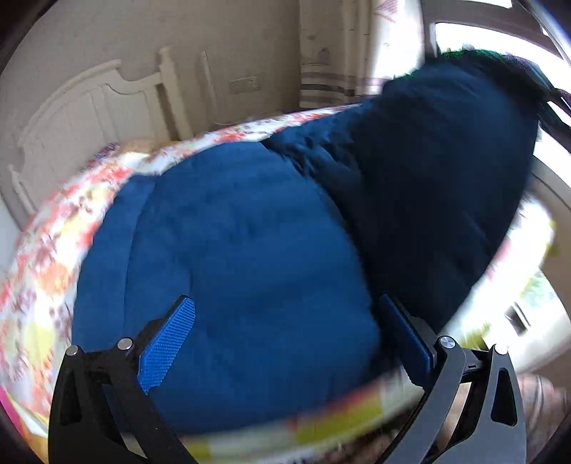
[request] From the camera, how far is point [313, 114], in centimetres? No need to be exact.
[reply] Around 49 centimetres.
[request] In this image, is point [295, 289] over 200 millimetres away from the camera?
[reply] No.
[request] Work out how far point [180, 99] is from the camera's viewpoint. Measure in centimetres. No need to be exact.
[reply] Around 86 centimetres.
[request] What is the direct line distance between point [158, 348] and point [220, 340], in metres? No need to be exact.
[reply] Around 0.04 metres.
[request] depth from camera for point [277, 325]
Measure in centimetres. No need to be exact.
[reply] Around 10 centimetres.
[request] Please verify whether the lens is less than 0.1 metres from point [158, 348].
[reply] Yes.
